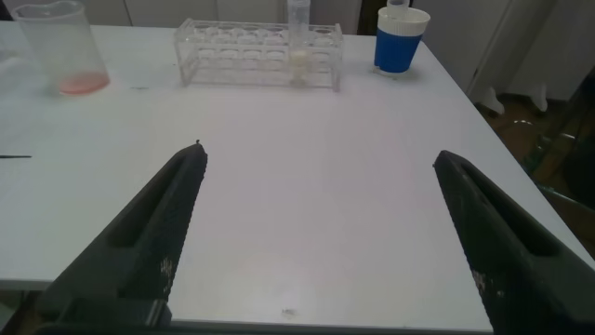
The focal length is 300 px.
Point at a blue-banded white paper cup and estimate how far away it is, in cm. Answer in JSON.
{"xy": [402, 26], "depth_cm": 43.9}
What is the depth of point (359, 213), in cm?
28.6
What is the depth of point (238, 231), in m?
0.268
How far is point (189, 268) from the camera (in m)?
0.241
